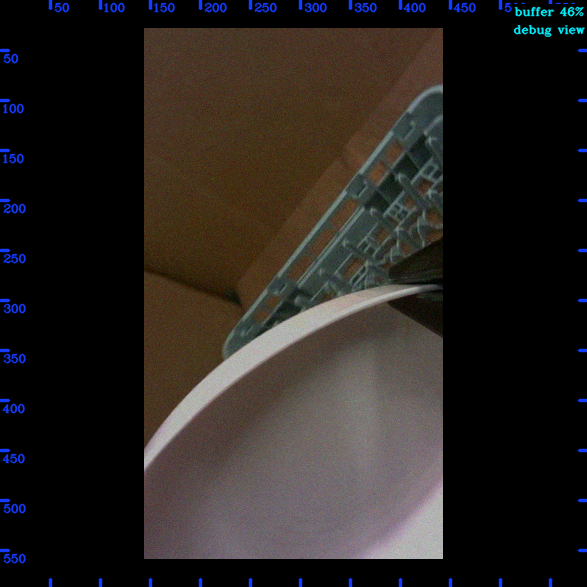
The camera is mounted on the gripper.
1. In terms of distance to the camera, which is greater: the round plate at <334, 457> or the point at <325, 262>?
the point at <325, 262>
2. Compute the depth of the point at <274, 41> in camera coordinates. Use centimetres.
42.6 cm
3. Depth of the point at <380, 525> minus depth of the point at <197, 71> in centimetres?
-25.8 cm
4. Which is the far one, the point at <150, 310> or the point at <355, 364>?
the point at <150, 310>
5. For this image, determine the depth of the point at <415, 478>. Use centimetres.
16.0 cm
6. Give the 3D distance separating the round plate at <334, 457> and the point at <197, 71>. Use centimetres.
51.0 cm
